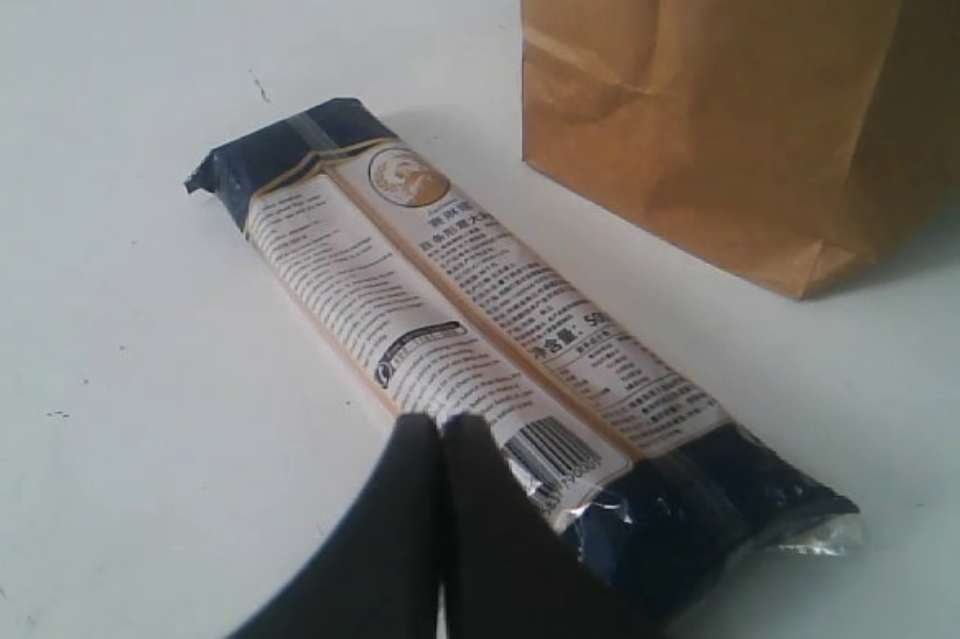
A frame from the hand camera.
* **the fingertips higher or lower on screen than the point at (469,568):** higher
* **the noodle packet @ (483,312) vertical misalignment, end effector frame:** down: 4 cm
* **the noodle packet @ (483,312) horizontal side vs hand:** right
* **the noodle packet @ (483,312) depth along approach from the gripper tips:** 15 cm
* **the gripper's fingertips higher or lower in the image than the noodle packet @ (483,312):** lower
